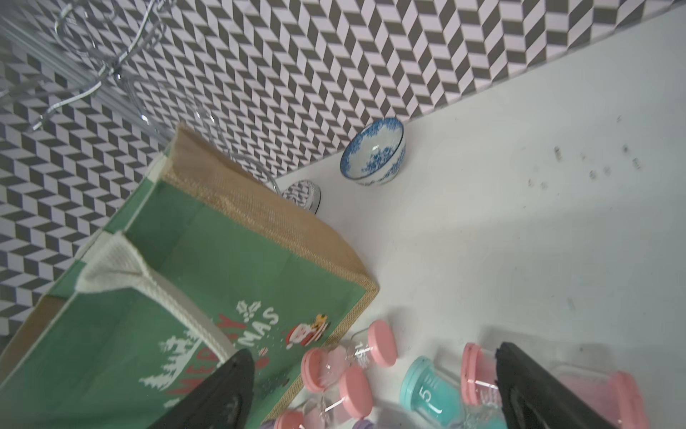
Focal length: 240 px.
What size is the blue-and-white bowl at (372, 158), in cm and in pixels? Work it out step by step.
Physical size ≈ 12.8 cm
Edges: (359, 184), (392, 117)
Size in the image = √((392 − 359)² + (184 − 117)²) = 75 px
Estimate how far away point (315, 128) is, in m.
0.543
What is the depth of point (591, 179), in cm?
24.0
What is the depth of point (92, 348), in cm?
15.5
